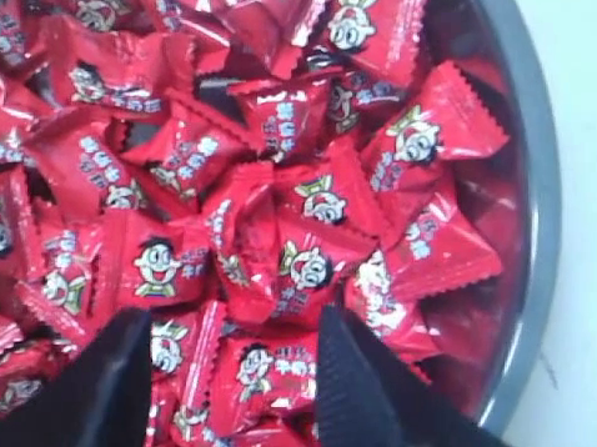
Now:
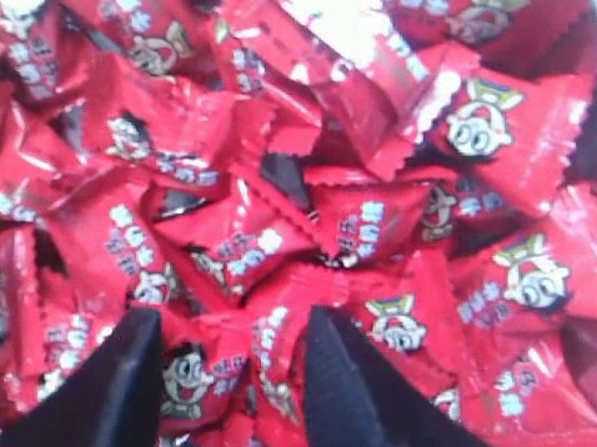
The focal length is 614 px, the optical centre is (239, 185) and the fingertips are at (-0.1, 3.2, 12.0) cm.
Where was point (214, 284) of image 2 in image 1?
[172, 192]
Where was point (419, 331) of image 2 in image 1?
[340, 204]
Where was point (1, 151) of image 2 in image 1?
out of view
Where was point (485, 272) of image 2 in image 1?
[381, 145]
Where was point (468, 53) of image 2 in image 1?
out of view
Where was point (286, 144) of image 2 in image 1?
[207, 66]
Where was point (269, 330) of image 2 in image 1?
[218, 218]
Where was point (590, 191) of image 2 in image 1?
[453, 66]
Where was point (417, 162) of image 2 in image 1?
[310, 63]
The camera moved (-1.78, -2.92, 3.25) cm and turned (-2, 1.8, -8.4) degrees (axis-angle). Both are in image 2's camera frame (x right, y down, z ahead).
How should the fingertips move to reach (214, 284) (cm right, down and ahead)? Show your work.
Same point in image 1: (172, 192)
Lens distortion: small
Without the rotation = (172, 192) rotated by (2, -1.8, 8.4) degrees = (154, 159)
Shift in y = 159 - 284 = -125 px
Pixels from centre = 159 - 185 = -26 px
Depth = (focal length × move down - pixels from centre × move ahead) / shift = (614 × (-2.92) - (-26) × 3.25) / (-125) = (-1792.88 - (-84.5)) / (-125) = -1708.38 / (-125) = 13.7 cm
Right of the camera = (x - centre x) × depth / focal length = (214 - 239) × 13.7 / 614 = -0.6 cm
Down from the camera = (y - centre y) × depth / focal length = (284 - 185) × 13.7 / 614 = 2.2 cm
Offset = (right, down, depth) - fingertips = (-0.6, 2.2, 13.7) - (-0.1, 3.2, 12.0) = (-0.5, -1.0, 1.7) cm
Is that point where the fingertips would close? no
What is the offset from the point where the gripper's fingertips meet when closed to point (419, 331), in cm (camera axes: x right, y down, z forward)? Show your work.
Same point in image 1: (340, 204)
Lens distortion: small
Without the rotation = (340, 204) rotated by (2, -1.8, 8.4) degrees = (318, 196)
Shift in y = 196 - 331 = -135 px
Pixels from centre = 196 - 185 = 11 px
Depth = (focal length × move down - pixels from centre × move ahead) / shift = (614 × (-2.92) - 11 × 3.25) / (-135) = (-1792.88 - 35.75) / (-135) = -1828.63 / (-135) = 13.5 cm
Right of the camera = (x - centre x) × depth / focal length = (419 - 239) × 13.5 / 614 = 4.0 cm
Down from the camera = (y - centre y) × depth / focal length = (331 - 185) × 13.5 / 614 = 3.2 cm
Offset = (right, down, depth) - fingertips = (4.0, 3.2, 13.5) - (-0.1, 3.2, 12.0) = (4.1, 0.0, 1.5) cm
Is that point where the fingertips would close? maybe
